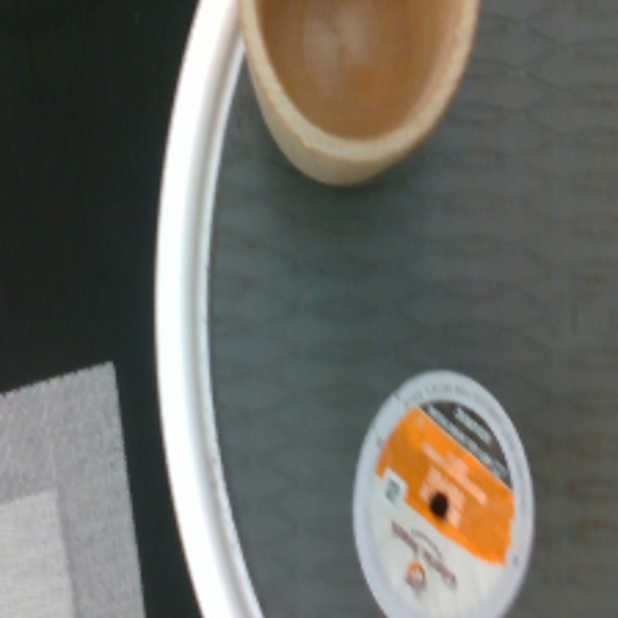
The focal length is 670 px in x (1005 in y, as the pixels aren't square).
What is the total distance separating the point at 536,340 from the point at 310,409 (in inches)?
3.18

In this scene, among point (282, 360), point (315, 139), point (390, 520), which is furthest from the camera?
point (282, 360)

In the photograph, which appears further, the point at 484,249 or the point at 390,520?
the point at 484,249

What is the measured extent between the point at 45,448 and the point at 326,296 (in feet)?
0.819

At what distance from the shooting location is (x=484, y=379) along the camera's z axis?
0.780ft

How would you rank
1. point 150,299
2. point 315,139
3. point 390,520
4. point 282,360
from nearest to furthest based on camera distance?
point 315,139
point 390,520
point 282,360
point 150,299

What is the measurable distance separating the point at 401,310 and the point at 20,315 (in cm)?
27.1

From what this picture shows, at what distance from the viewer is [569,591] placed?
239mm

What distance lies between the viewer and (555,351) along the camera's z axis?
0.782 ft

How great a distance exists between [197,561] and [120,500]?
0.658 feet

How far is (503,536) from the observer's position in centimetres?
19.5

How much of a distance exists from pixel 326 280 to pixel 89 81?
9.43 inches

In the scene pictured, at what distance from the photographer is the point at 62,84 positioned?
41.0 centimetres

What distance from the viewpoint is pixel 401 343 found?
0.779ft

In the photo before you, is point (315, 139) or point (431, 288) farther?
point (431, 288)

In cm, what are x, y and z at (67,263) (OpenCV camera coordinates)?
(-15.1, -1.9, 41.0)

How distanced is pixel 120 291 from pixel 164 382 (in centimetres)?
19.7

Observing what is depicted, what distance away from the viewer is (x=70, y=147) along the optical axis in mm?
410

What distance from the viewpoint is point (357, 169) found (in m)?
0.180

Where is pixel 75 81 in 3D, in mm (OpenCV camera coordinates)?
(-146, -91, 410)

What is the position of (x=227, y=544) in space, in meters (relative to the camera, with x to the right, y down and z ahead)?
(-0.031, 0.053, 0.231)

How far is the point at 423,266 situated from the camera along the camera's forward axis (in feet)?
0.778

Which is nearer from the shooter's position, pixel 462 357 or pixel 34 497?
pixel 462 357
